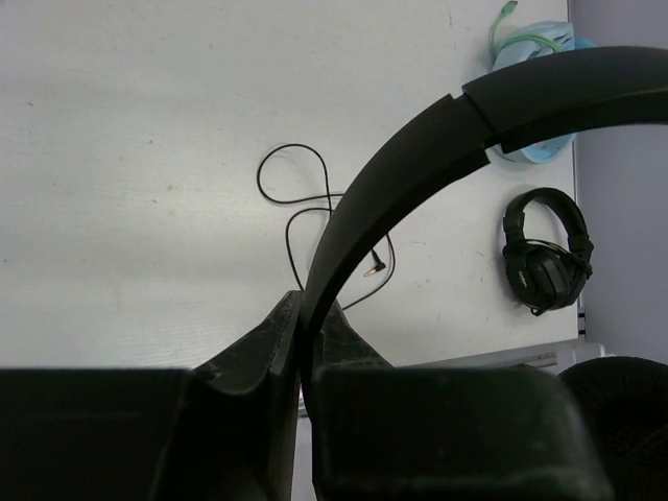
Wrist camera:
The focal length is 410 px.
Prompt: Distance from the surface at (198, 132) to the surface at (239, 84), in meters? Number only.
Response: 0.069

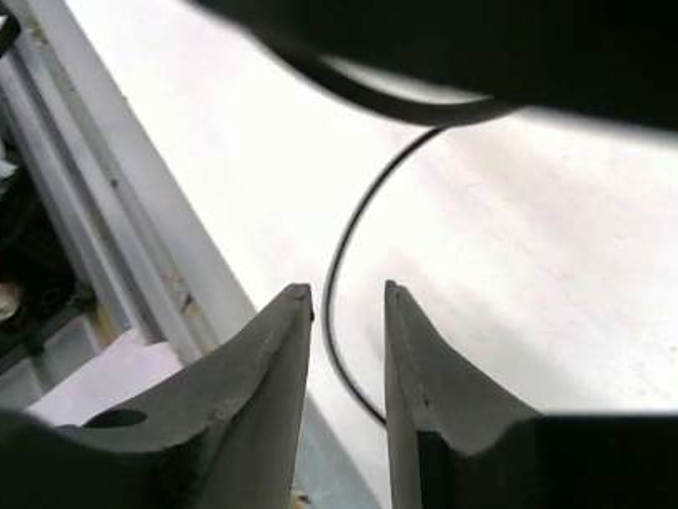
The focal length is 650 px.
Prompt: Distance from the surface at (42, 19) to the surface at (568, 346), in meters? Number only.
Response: 0.368

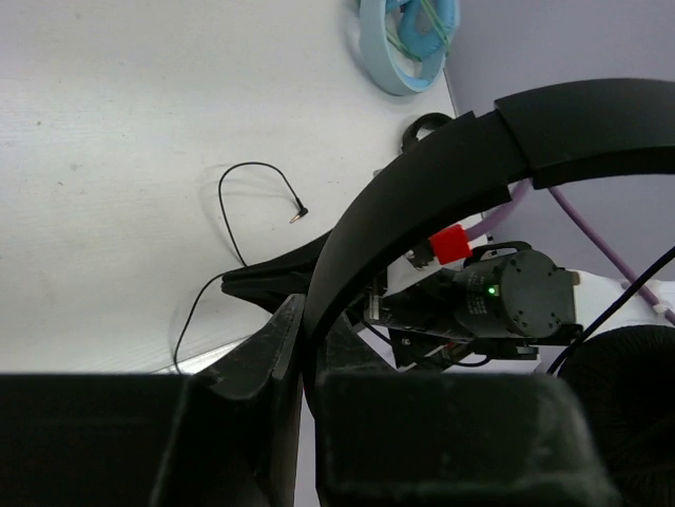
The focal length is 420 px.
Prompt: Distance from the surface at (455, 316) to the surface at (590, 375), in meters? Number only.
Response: 0.145

